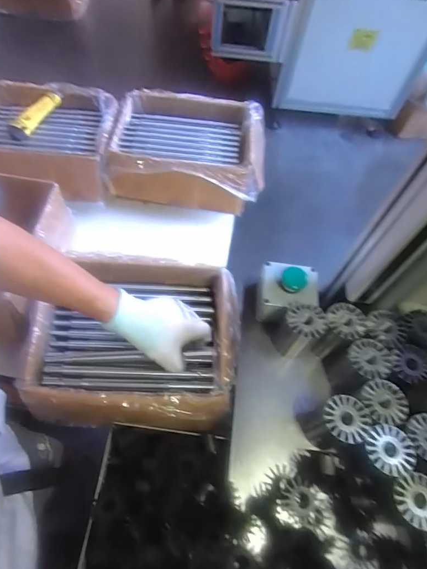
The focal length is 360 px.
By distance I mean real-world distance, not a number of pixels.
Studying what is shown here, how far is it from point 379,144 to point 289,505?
1.979 metres

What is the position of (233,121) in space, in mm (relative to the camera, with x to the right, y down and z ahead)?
(42, -358, 812)

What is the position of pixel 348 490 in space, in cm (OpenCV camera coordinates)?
(16.0, 24.7, 43.7)

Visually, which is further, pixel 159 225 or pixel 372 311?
pixel 159 225

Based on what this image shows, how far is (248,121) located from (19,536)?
786mm

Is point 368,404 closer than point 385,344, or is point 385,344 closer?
point 368,404

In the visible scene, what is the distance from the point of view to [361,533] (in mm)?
421

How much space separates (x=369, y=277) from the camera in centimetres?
45.8

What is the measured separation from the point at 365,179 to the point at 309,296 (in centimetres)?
149.7

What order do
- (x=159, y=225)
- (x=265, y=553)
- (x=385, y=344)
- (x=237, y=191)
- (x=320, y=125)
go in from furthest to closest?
(x=320, y=125), (x=159, y=225), (x=237, y=191), (x=385, y=344), (x=265, y=553)

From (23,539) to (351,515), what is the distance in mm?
393

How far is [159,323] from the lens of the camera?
0.451 m

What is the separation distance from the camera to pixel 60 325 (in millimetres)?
546

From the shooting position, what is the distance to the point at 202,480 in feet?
1.453

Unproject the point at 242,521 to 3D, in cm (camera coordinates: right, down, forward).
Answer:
(3.3, 27.7, 42.1)

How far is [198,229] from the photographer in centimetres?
81.5

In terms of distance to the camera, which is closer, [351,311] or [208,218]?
[351,311]

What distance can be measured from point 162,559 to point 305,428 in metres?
0.226

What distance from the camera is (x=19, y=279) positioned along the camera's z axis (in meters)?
0.380

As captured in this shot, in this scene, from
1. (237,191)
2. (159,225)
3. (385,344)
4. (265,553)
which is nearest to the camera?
(265,553)

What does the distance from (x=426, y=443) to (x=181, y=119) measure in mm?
756

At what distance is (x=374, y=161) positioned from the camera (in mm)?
1836

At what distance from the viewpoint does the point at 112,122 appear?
2.492 feet
